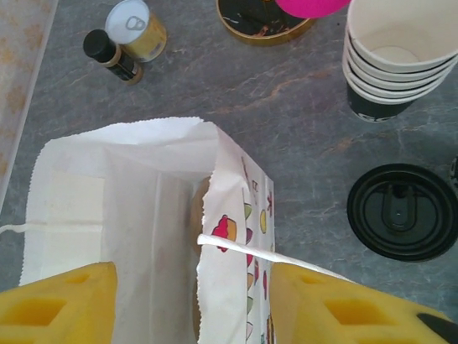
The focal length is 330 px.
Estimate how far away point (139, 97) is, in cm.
52.5
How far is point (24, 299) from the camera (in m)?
0.07
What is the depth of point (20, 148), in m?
0.60
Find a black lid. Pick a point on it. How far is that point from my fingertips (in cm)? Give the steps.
Where the fingertips would meet: pixel (194, 278), depth ≈ 9.3 cm
Black lid: pixel (401, 211), depth ≈ 31.4 cm
Ahead = object depth - fingertip depth = 31.4 - 9.3 = 22.1 cm
Right of the fingertips ≈ 20.1 cm
Down from the fingertips ≈ 1.9 cm
Straight-line distance = √(ahead² + right² + down²) = √(22.1² + 20.1² + 1.9²) = 29.9 cm
